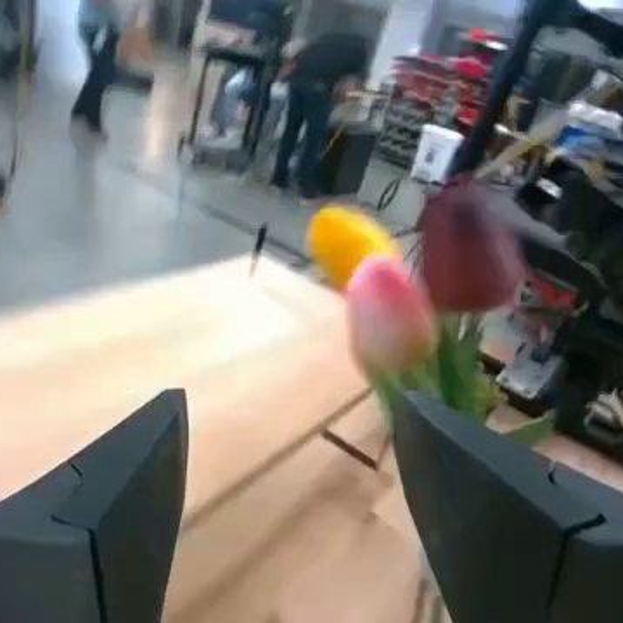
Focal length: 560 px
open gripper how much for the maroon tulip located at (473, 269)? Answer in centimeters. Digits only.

3

